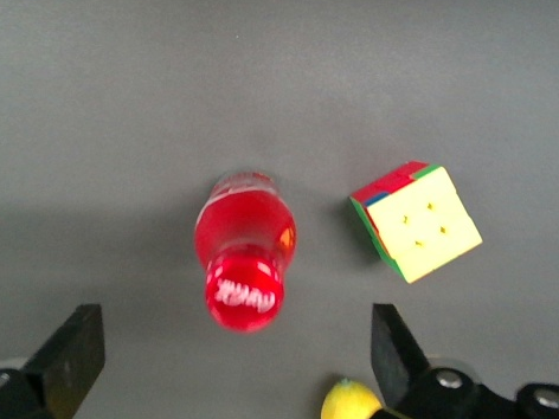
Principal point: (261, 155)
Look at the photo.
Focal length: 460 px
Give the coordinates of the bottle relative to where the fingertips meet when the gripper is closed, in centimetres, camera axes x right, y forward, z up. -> 0.4, 0.5, 1.8
